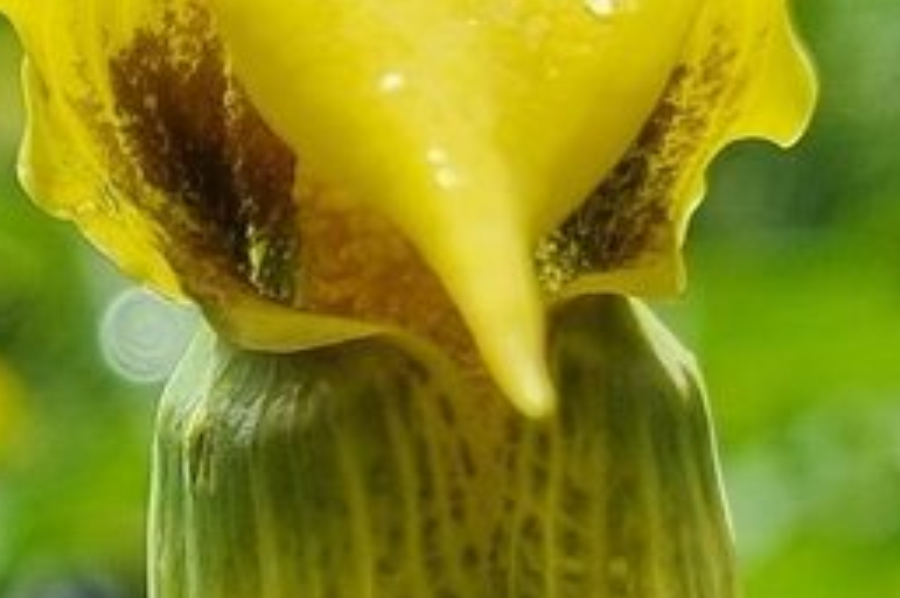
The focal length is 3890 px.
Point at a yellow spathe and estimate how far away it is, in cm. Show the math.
Position in the image: (393, 89)
Edges: (29, 96), (814, 89)
Apparent span = √((814 - 29)² + (96 - 89)²) = 785 px
Real span ≈ 2.0 cm
Distance from the camera = focal length × real span / apparent span = 3890 × 2.0 / 785 = 9.9 cm
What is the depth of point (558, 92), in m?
0.097
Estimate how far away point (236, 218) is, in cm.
10.7
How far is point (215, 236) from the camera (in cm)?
10.6
